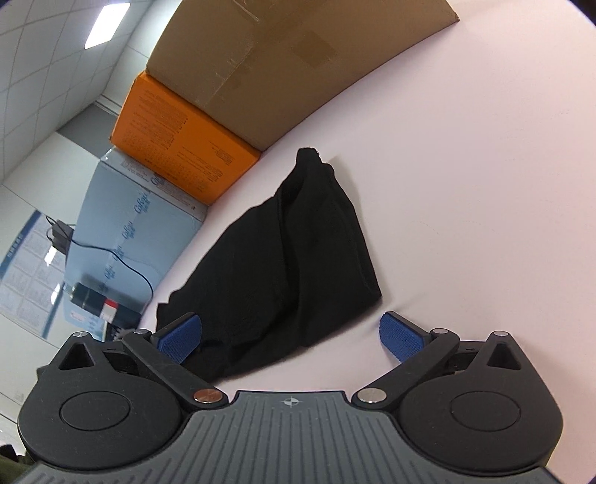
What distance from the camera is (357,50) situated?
30.3 centimetres

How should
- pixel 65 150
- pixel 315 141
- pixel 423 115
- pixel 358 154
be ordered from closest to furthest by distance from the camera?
1. pixel 423 115
2. pixel 358 154
3. pixel 315 141
4. pixel 65 150

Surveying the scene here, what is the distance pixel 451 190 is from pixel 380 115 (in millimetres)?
144

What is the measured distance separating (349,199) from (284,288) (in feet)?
0.30

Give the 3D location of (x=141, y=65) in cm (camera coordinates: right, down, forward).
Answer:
(-206.0, -255.7, 275.0)

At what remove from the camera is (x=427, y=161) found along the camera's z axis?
17.3 cm

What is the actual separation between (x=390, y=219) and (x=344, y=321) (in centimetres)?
7.5

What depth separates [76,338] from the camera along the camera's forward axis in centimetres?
6.7

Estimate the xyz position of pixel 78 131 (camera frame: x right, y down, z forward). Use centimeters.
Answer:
(-276.9, -155.1, 254.3)

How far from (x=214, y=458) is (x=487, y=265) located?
135 millimetres

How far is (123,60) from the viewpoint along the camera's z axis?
8.635 ft

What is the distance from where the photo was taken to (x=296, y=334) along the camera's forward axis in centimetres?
18.5

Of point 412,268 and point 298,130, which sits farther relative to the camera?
point 298,130

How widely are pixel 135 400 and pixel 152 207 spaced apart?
557 millimetres

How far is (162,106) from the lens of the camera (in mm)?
410

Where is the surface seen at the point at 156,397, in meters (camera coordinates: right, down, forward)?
(-0.031, 0.034, 0.052)

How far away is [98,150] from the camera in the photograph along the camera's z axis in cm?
270.2

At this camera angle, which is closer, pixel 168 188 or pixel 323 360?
pixel 323 360

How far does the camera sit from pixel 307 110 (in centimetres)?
39.9

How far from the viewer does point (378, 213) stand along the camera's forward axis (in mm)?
190

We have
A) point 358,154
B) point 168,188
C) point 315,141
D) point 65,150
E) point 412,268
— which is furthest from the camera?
point 65,150

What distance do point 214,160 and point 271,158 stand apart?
0.14 metres
